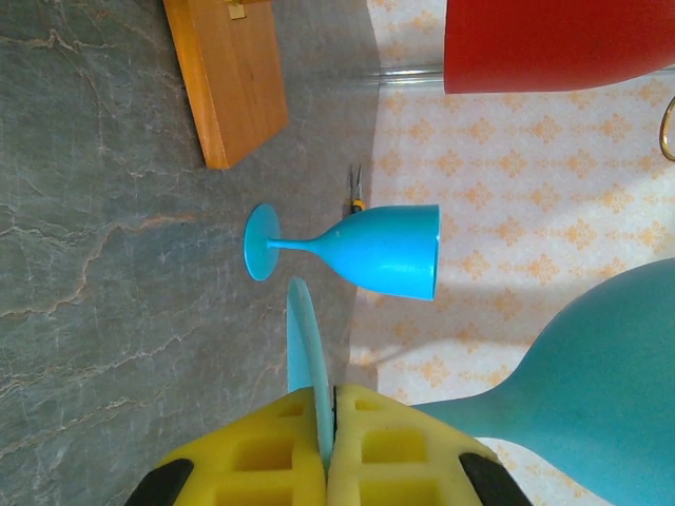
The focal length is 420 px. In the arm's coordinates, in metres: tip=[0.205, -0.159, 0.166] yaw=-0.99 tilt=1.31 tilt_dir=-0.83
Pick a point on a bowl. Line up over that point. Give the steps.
Bowl: pixel (601, 390)
Going straight down, the gripper lands: left of the image
Offset right in the image: about 0.033 m
Offset up in the image: about -0.007 m
Image right, in the arm's axes = (cos(yaw), sin(yaw)) = (cos(-0.99), sin(-0.99)) = (0.549, -0.836)
Image up, in the arm's axes = (-sin(yaw), cos(yaw)) = (0.836, 0.549)
Move = offset right * image right + offset up * image up = 0.033 * (0.549, -0.836) + (-0.007) * (0.836, 0.549) = (0.012, -0.031) m
New position = tip + move = (0.205, -0.159) + (0.012, -0.031) = (0.217, -0.190) m
Length of the move = sqrt(0.012^2 + (-0.031)^2) = 0.033 m
Lined up before moving (within 0.02 m)? 0.033 >= 0.02, so no
